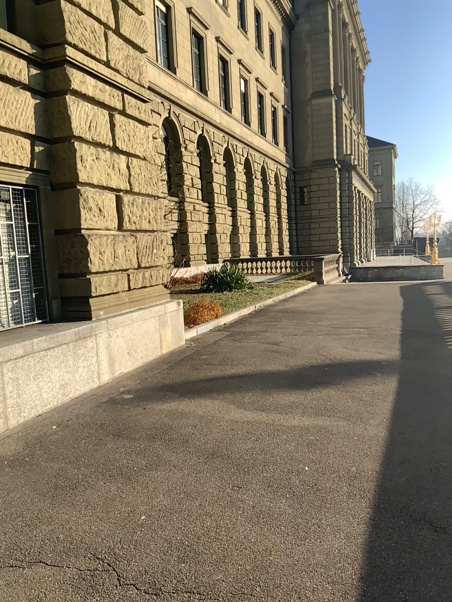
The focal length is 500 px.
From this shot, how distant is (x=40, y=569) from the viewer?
94.6 inches

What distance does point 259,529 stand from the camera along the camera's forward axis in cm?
270

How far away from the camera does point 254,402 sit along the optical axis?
4703 millimetres

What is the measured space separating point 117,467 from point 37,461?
61cm

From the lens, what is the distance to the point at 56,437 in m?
3.97

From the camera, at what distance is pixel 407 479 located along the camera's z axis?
127 inches

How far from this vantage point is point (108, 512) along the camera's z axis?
2.88m

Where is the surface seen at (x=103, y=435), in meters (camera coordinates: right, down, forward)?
(-0.97, 1.13, 4.00)

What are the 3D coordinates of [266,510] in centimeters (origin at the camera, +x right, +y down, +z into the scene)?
(24, 125, 289)

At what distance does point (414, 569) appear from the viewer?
2.37 meters

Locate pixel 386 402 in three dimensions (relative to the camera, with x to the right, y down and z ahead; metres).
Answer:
(1.50, 1.00, 4.66)

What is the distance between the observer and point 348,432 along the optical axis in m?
3.99

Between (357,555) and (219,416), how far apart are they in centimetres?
204

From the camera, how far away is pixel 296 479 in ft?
10.6

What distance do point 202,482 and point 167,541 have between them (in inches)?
25.4
